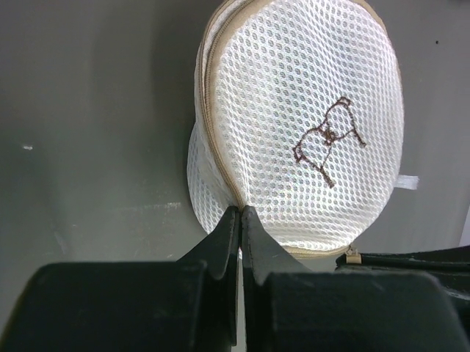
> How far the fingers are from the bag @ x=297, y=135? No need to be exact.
Close to 55 mm.
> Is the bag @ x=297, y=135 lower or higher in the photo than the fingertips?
The bag @ x=297, y=135 is higher in the photo.
